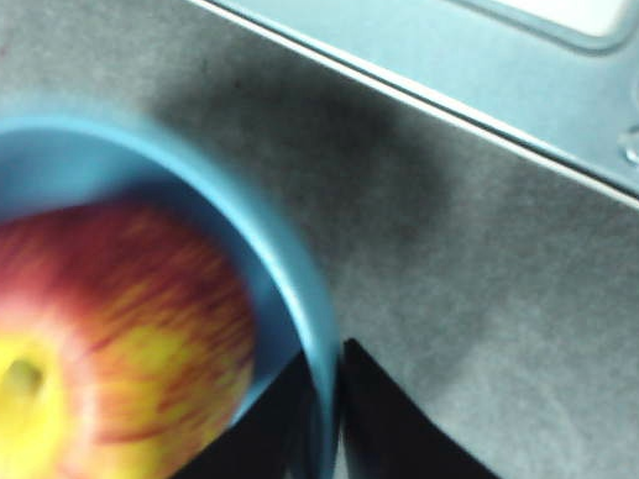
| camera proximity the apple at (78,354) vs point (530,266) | apple at (78,354) |
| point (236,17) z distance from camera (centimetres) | 11 |
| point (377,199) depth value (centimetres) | 15 |
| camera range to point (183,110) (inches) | 7 |
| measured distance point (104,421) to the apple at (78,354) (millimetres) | 13 |
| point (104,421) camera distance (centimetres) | 10 |
